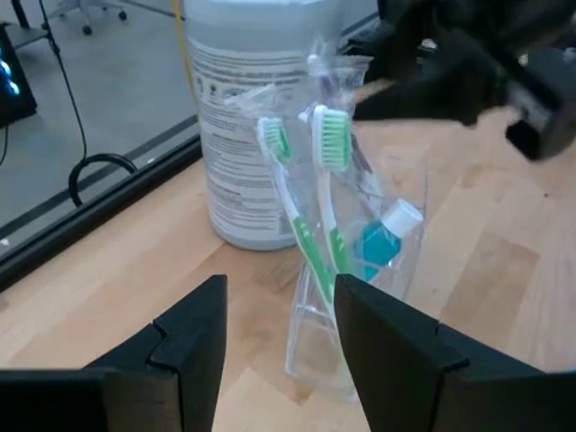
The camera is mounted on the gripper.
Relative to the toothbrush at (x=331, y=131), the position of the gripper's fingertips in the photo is lower.
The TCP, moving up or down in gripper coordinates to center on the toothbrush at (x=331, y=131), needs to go 0.034 m up.
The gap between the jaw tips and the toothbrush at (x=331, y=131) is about 0.084 m.
